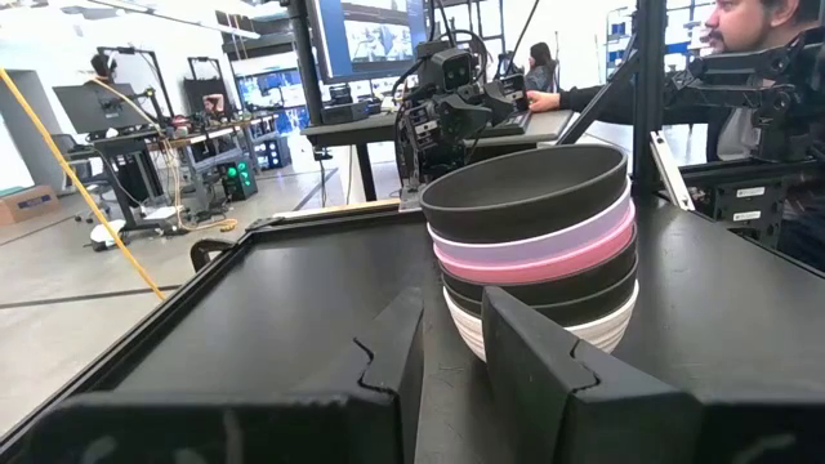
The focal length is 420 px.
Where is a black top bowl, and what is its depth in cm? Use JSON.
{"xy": [560, 178], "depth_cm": 35.5}
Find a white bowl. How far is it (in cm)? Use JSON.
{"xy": [602, 333], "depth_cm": 28.2}
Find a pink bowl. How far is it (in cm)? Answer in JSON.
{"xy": [554, 268], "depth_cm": 25.9}
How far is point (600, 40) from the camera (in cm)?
400.6
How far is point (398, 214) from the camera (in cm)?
76.7
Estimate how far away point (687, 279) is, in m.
0.451
